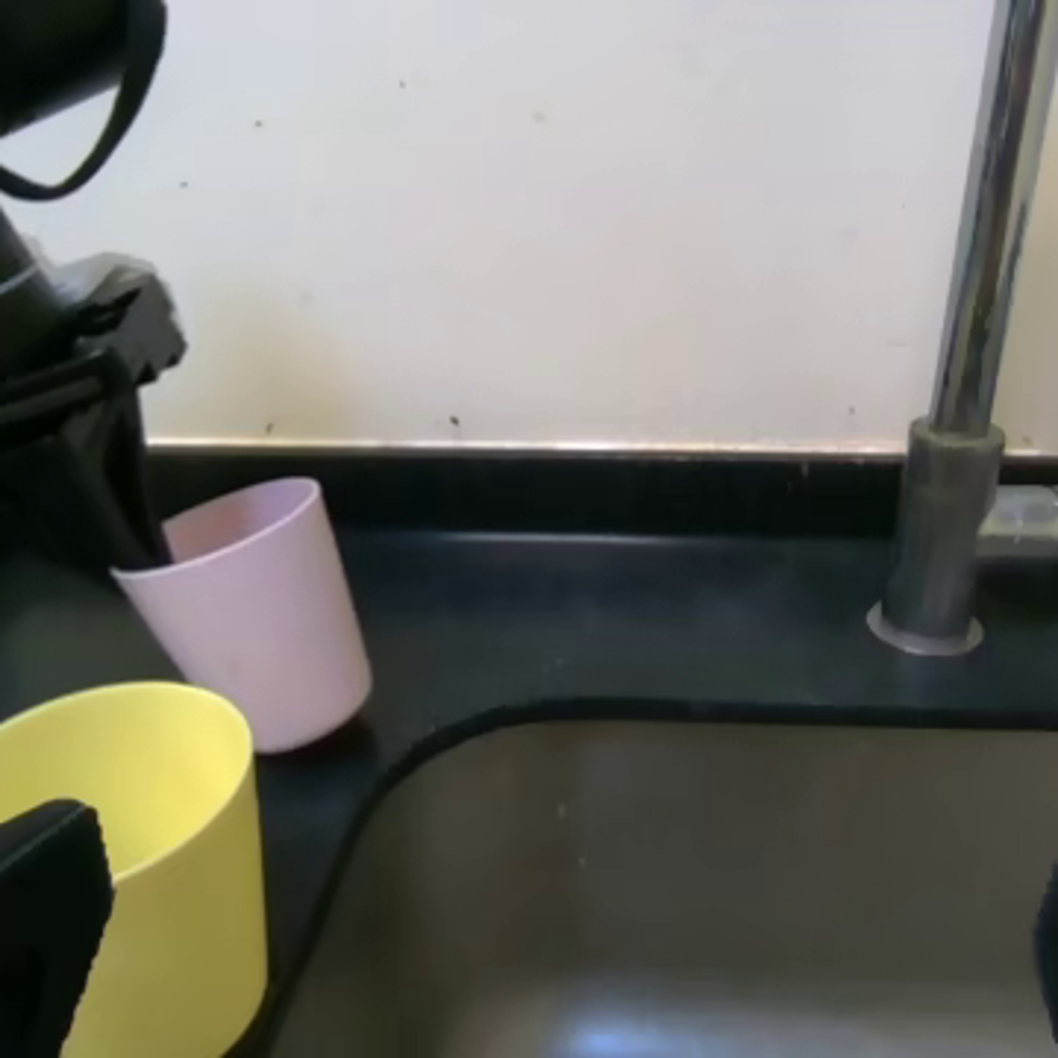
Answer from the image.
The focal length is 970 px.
Input: Longest side of the pink cup near <245, 606> — how long (centimetres)?
Output: ~9.3 cm.
Input: what is distance of the tap to the camera
(in centimetres)
Output: ~38.4 cm.
Input: Compared to 9 cm, is the pink cup near <245, 606> wider? Write 1 for yes and 0 for no.
Output: 0
Input: Let me know the depth of the pink cup near <245, 606>. (in centimetres)
Output: ~30.9 cm.
